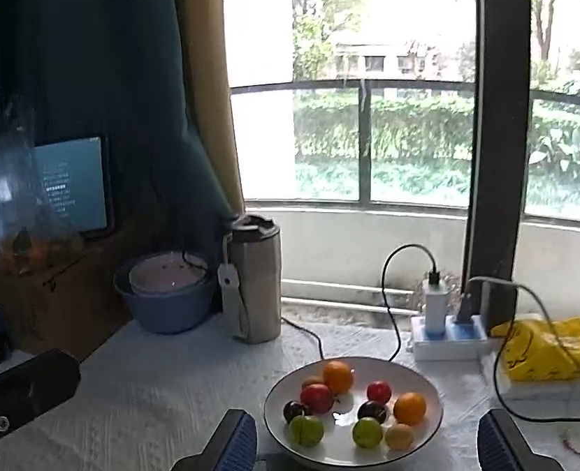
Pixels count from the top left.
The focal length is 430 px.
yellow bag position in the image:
x=555, y=349
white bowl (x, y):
x=416, y=439
